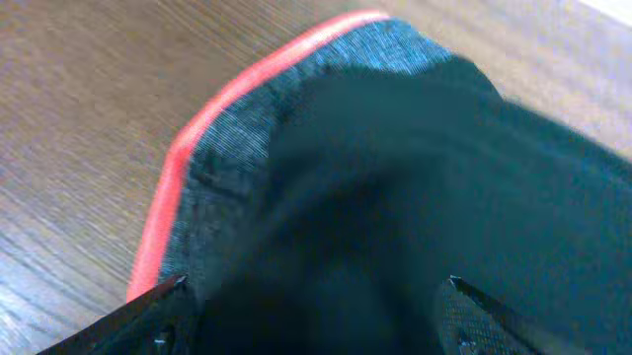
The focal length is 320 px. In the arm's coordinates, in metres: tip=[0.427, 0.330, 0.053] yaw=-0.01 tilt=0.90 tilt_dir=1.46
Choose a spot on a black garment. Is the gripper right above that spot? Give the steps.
Black garment: pixel (431, 185)
Where the gripper would land: (298, 307)
Offset right in the picture ≈ 0.069 m
Offset up in the picture ≈ 0.063 m
Picture right, in the arm's axes = (cos(yaw), sin(yaw)) = (cos(-0.01), sin(-0.01)) = (1.000, -0.010)
Picture up, in the arm's axes = (-sin(yaw), cos(yaw)) = (0.010, 1.000)
Move = offset right · picture right + offset up · picture up = 0.069 · (1.000, -0.010) + 0.063 · (0.010, 1.000) = (0.070, 0.062) m
New position = tip + move = (0.427, 0.330) + (0.070, 0.062) = (0.497, 0.392) m
Distance to move = √(0.070² + 0.062²) = 0.094 m
Lined up (within 0.02 m)? 0.094 ≥ 0.02, so no
